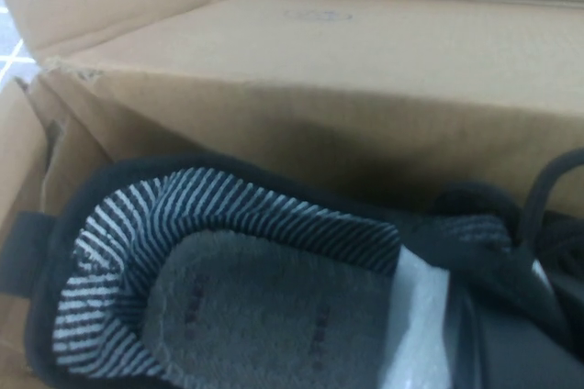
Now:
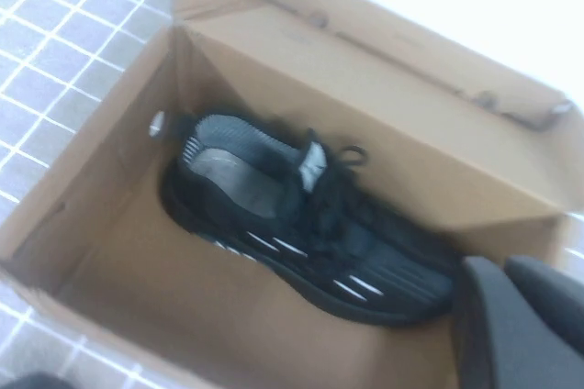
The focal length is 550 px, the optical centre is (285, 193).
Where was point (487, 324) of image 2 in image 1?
on the gripper
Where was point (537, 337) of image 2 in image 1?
on the gripper
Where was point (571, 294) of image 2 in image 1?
on the gripper
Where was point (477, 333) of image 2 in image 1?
on the gripper
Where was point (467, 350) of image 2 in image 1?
on the gripper
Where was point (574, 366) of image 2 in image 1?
on the gripper
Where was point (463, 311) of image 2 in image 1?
on the gripper
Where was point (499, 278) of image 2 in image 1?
on the gripper
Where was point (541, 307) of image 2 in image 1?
on the gripper
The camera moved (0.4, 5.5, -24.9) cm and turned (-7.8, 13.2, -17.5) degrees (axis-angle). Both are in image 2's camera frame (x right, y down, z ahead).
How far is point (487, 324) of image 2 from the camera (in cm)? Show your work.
Same point in image 1: it moves with the camera, so can't triangulate
Estimated depth ≈ 9.3 cm
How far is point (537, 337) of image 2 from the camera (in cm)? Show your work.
Same point in image 1: it moves with the camera, so can't triangulate
Estimated depth ≈ 8.5 cm
